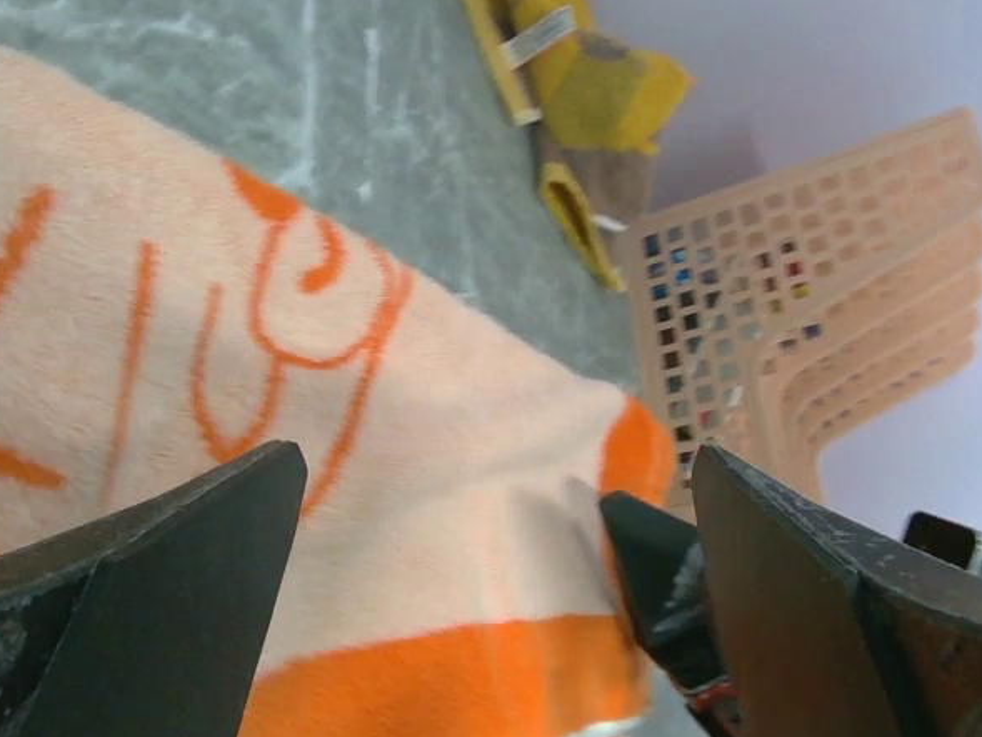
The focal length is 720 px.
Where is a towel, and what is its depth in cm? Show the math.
Pixel: (609, 87)
Endpoints: (536, 135), (674, 110)
Span in pixels = √((674 − 536)² + (135 − 110)²) = 140 px
Physical span ≈ 9.2 cm
Distance = focal length × physical span ÷ span in pixels = 720 × 9.2 ÷ 140 = 47.3 cm
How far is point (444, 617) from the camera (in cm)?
23.4
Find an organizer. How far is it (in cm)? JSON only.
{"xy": [806, 282], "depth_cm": 53.7}
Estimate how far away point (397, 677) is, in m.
0.206
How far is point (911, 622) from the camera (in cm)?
6.7
